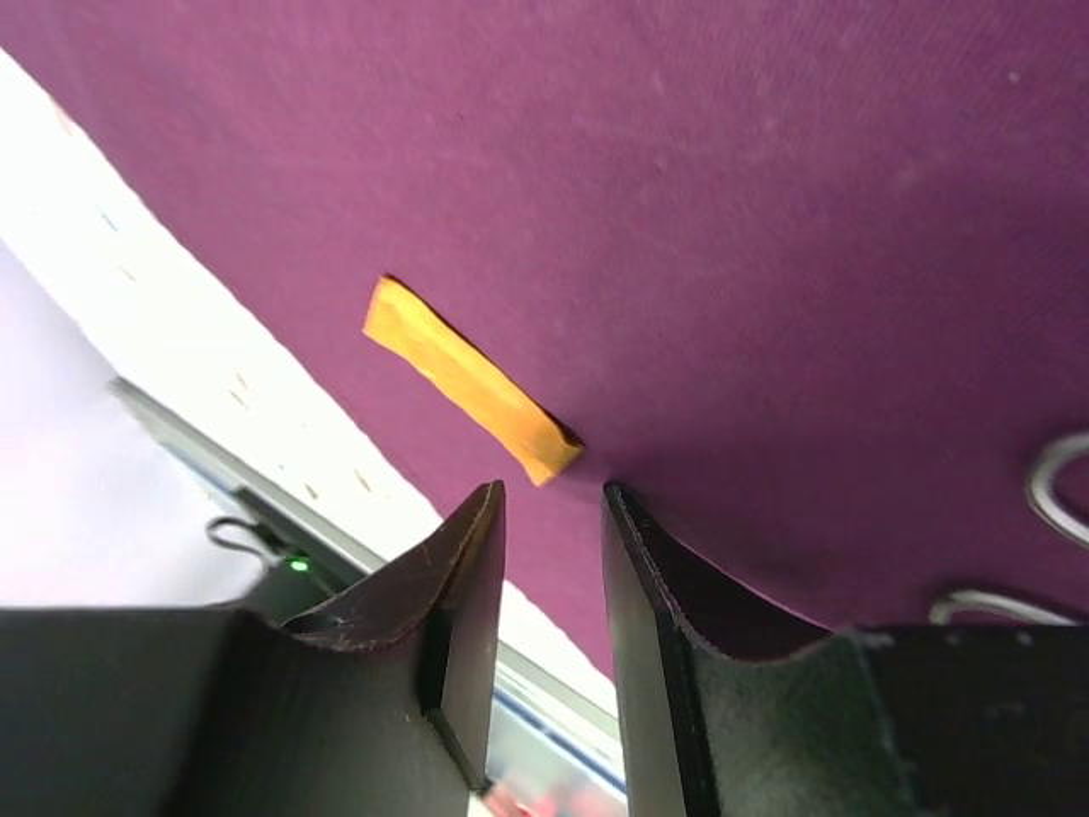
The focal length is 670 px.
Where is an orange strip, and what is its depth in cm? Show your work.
Location: (402, 322)
Opposite edges: (373, 299), (563, 467)
Apparent size = √((563 − 373)² + (467 − 299)²) = 254 px
Physical size ≈ 5.7 cm
Distance from the camera = focal length × physical size ÷ apparent size = 670 × 5.7 ÷ 254 = 15.0 cm
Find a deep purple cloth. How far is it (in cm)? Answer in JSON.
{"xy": [769, 242], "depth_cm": 8.1}
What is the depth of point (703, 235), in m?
0.086
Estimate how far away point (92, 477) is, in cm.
59.7
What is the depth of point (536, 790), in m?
0.584
